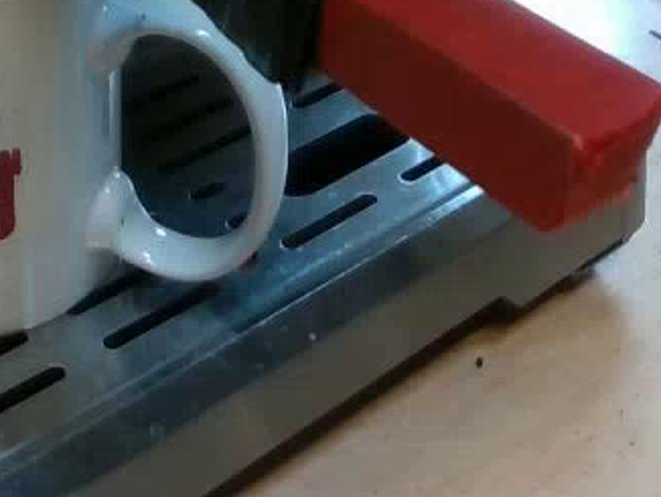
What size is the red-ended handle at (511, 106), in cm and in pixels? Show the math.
Actual size ≈ 4.8 cm
Edges: (325, 1), (634, 176)
Size in pixels = √((634 − 325)² + (176 − 1)²) = 355 px
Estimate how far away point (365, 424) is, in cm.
36.6
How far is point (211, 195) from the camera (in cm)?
35.0
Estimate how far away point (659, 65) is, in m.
0.540
